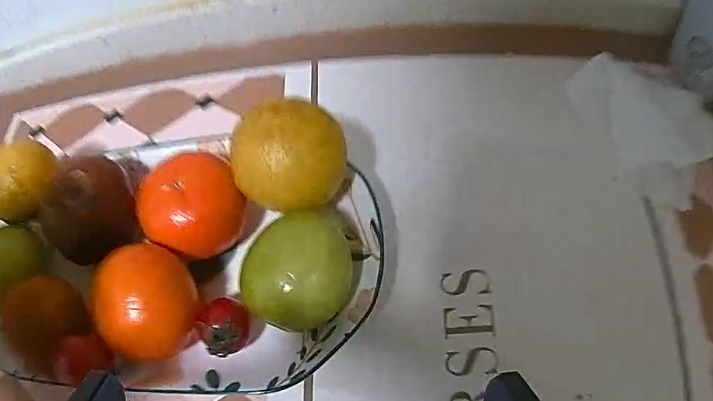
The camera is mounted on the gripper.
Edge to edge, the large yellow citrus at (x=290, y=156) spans 5.7 centimetres.
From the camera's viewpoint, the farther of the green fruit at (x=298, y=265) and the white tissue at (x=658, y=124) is the white tissue.
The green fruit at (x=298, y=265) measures 5.2 centimetres across.
